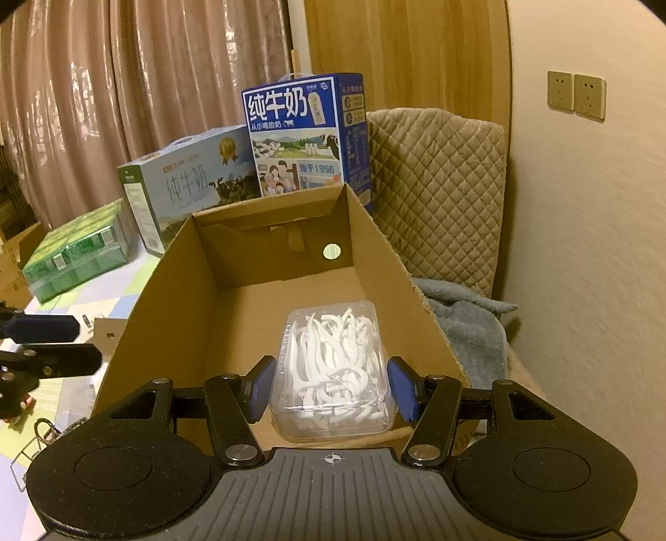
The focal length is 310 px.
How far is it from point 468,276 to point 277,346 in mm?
595

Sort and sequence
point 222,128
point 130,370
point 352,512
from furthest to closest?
1. point 222,128
2. point 130,370
3. point 352,512

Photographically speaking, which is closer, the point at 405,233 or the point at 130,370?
the point at 130,370

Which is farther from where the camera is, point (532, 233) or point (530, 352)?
point (530, 352)

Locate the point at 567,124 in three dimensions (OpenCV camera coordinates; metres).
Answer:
(0.497, -0.346, 0.445)

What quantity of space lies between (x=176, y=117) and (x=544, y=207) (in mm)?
1549

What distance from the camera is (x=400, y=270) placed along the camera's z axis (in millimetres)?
221

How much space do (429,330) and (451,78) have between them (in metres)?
0.674

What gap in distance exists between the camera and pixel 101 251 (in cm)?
52.0

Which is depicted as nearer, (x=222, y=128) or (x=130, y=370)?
(x=130, y=370)

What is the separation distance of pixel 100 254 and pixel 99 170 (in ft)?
3.895

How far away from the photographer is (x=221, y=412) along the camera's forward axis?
2.88 inches

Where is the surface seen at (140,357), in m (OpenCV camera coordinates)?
(-0.151, 0.054, 0.210)

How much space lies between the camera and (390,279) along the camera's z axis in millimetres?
256

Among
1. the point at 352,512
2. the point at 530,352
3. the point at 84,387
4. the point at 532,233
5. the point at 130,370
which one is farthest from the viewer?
the point at 530,352

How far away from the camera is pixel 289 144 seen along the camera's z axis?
1.744 feet

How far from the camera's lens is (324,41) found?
496 millimetres

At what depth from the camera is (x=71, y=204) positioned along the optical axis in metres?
1.294

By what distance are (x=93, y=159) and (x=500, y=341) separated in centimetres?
191.5

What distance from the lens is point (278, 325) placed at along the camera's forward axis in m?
0.378

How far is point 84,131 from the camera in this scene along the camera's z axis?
109.8cm

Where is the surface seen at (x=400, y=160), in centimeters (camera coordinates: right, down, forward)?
(14.7, -27.2, 61.2)

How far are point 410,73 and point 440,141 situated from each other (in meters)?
0.172
